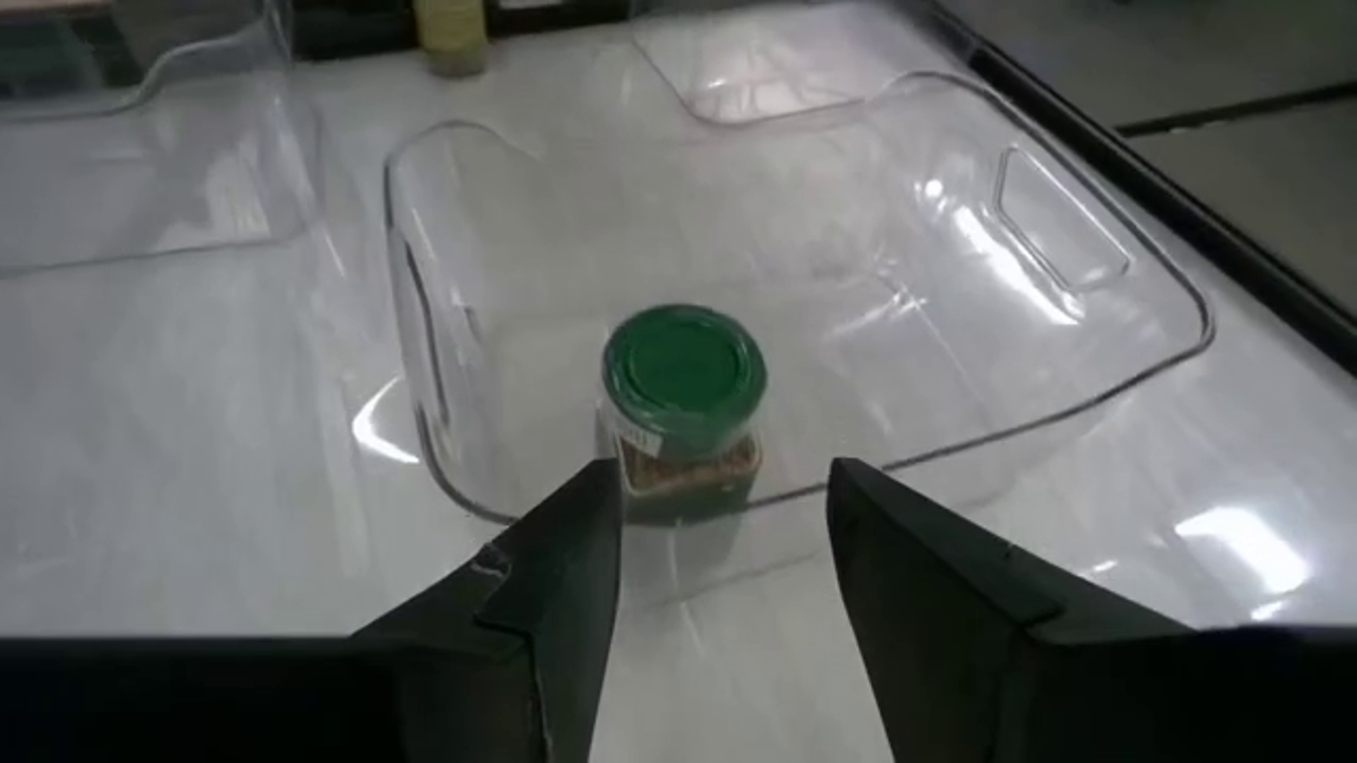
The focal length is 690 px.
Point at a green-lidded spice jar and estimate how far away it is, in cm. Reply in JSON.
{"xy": [685, 374], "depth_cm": 18.3}
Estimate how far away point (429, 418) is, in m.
0.297
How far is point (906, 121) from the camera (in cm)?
47.5
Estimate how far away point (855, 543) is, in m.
0.094
